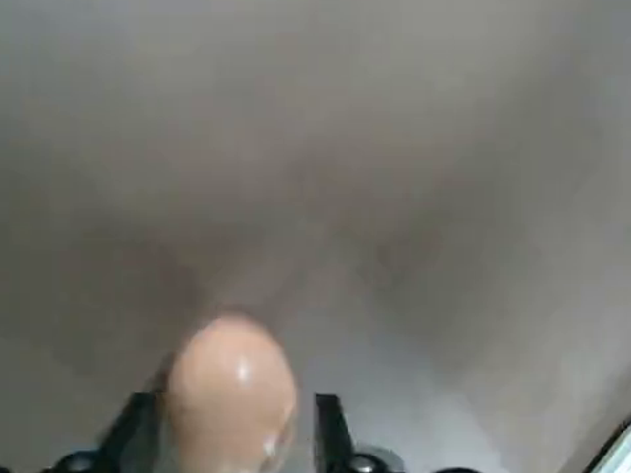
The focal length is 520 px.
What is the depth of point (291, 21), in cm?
16.5
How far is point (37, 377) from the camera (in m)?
0.15
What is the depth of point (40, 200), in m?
0.15
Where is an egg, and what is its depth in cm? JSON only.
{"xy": [232, 397], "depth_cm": 13.9}
